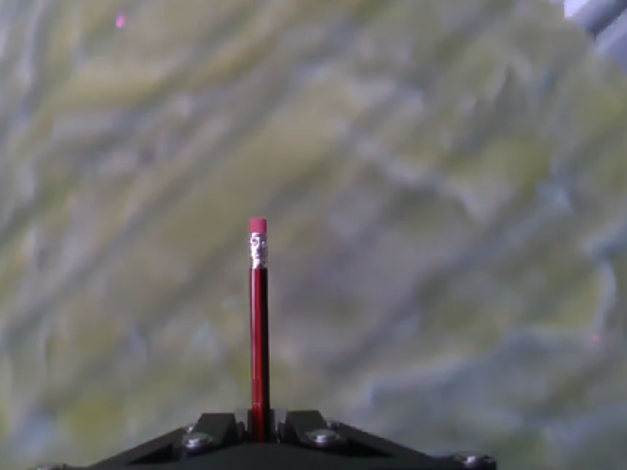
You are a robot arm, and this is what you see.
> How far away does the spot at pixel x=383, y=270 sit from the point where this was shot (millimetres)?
309 mm
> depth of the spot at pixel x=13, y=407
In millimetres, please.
308 mm
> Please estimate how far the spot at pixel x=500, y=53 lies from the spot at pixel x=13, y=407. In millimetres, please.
280 mm
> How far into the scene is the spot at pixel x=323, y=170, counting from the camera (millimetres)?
308 mm
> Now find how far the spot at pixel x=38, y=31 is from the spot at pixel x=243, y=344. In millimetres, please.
175 mm
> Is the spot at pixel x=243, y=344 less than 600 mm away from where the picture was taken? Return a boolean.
True
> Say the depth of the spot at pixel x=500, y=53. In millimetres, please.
307 mm
